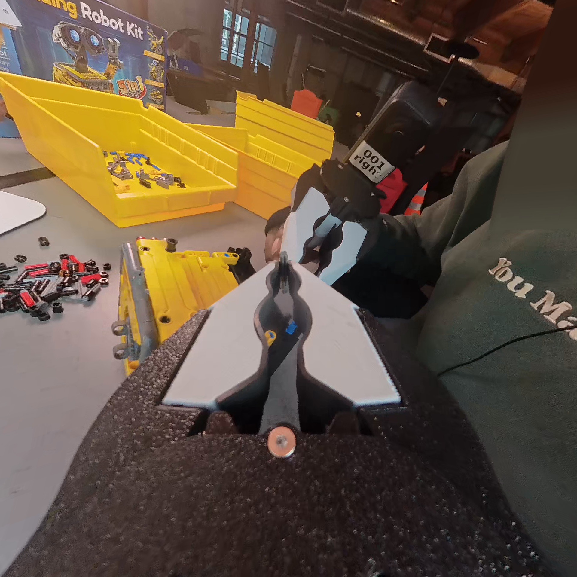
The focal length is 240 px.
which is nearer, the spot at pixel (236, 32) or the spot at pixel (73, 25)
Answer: spot at pixel (73, 25)
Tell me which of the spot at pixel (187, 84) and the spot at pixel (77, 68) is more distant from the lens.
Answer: spot at pixel (187, 84)
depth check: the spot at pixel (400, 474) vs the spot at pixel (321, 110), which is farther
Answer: spot at pixel (321, 110)
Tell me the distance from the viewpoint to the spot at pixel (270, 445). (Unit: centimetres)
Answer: 5.2
